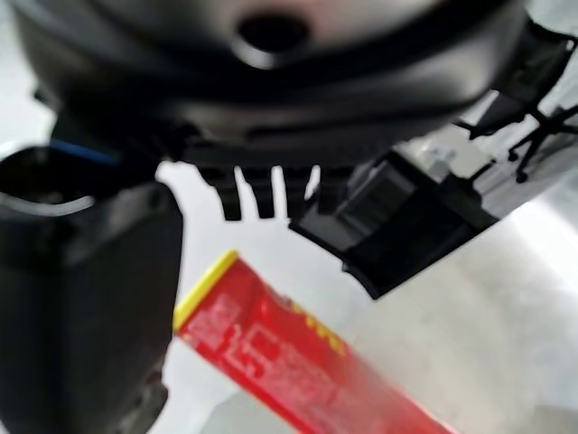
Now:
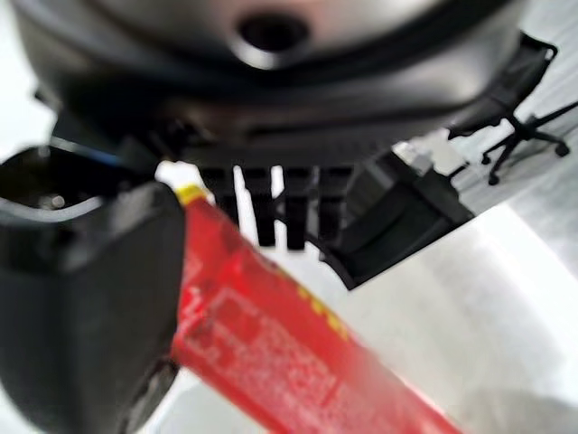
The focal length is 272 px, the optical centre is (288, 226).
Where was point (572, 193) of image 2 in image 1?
out of view
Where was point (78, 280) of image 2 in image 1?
on the gripper
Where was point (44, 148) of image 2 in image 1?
on the gripper
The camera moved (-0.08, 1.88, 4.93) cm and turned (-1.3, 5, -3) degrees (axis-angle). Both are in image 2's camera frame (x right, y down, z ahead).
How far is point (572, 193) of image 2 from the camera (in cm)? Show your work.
Same point in image 1: out of view, so can't triangulate
Depth by eye: about 109.6 cm
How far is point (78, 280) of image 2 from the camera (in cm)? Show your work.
Same point in image 1: it moves with the camera, so can't triangulate
Depth by eye: about 5.3 cm
